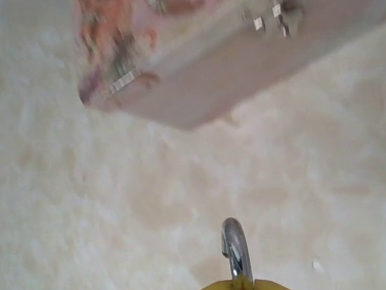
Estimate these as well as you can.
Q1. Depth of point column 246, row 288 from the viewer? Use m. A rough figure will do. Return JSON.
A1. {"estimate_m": 0.08}

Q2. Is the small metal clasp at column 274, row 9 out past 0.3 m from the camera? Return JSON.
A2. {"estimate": false}

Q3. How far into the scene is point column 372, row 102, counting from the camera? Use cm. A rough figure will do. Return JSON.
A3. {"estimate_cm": 21}

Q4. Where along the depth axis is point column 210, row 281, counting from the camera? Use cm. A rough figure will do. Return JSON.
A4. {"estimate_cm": 26}

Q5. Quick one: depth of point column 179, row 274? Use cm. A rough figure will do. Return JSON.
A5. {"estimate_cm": 28}

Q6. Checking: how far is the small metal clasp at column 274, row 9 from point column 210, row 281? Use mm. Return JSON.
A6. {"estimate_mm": 175}

